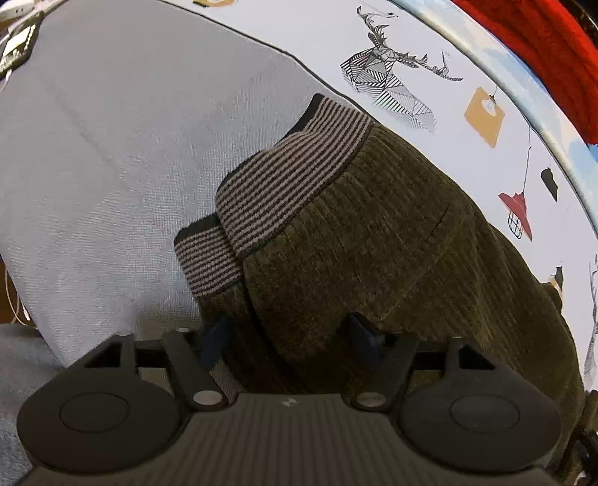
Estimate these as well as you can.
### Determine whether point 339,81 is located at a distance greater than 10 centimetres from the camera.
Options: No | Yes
Yes

